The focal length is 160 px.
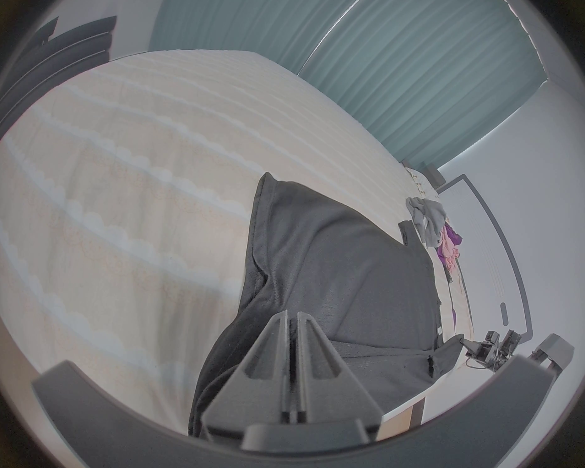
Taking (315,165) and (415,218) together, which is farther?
(415,218)

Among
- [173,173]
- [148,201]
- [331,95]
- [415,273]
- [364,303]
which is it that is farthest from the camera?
[331,95]

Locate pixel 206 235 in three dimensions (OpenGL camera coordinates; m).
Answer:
(-0.079, -0.001, -0.140)

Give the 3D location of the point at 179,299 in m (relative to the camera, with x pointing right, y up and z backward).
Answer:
(-0.087, -0.051, -0.106)

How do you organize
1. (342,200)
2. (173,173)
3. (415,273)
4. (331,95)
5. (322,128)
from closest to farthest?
(173,173) < (342,200) < (415,273) < (322,128) < (331,95)

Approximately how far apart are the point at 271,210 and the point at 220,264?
0.083 m

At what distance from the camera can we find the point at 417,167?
151.3cm

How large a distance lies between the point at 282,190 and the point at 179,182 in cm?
11.9

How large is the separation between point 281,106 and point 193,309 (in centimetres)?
47.2

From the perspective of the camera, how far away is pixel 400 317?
0.236m

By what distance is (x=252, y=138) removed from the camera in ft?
0.775

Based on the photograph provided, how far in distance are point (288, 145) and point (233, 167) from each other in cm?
13.8

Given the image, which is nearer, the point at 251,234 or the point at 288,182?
the point at 251,234

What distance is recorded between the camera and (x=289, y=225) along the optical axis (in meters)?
0.185

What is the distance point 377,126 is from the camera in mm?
1250

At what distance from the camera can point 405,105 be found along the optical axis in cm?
102.0

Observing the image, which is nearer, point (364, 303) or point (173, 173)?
point (173, 173)

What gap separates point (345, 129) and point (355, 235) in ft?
1.883

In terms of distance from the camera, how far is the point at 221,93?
254 millimetres

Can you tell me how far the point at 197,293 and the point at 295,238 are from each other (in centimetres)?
11.2

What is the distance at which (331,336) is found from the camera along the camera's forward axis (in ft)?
0.499

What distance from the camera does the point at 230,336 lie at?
0.103 meters

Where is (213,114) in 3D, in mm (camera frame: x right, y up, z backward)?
(-128, 194, -213)
